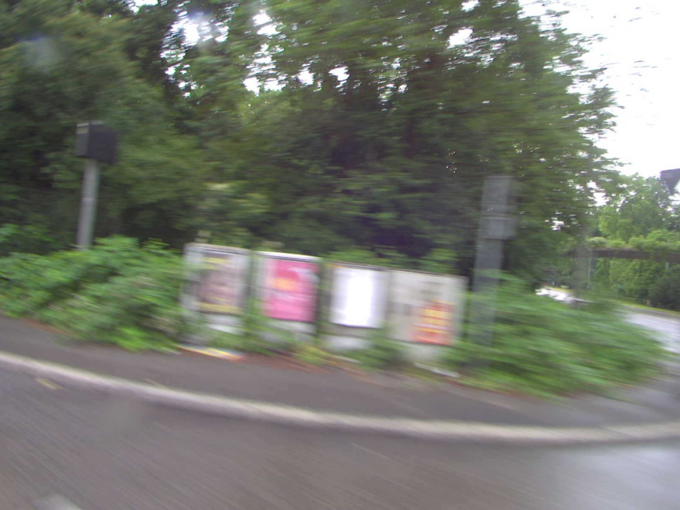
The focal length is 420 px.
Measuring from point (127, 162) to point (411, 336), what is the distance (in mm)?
7062

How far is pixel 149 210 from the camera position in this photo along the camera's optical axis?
918 cm

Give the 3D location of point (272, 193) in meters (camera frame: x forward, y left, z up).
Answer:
(12.40, 1.95, 1.71)

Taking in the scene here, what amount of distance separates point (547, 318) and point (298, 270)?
4.44 meters

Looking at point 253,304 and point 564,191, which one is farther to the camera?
point 564,191

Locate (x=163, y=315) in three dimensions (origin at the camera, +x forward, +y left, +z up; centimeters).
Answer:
(562, 230, -77)

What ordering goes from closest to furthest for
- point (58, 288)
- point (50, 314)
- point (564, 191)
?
point (50, 314)
point (58, 288)
point (564, 191)

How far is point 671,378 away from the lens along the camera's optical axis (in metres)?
8.87

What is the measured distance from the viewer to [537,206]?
34.8 ft

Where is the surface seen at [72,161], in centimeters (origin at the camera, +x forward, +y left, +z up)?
(893, 544, 183)

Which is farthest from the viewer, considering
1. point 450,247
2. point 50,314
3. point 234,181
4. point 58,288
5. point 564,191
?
point 564,191

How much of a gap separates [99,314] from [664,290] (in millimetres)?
79210

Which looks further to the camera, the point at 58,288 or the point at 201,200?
the point at 201,200

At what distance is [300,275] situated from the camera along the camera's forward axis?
6.34 m

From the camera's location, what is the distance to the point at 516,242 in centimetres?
2366

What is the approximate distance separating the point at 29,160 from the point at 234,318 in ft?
19.4

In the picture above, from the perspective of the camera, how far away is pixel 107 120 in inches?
406

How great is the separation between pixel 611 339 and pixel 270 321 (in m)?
6.59

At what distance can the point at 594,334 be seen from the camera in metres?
7.89

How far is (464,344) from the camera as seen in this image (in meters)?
6.07

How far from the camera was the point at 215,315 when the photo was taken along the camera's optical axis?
6.16 metres

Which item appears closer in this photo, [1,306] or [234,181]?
[1,306]

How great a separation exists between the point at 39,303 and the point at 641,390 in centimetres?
978
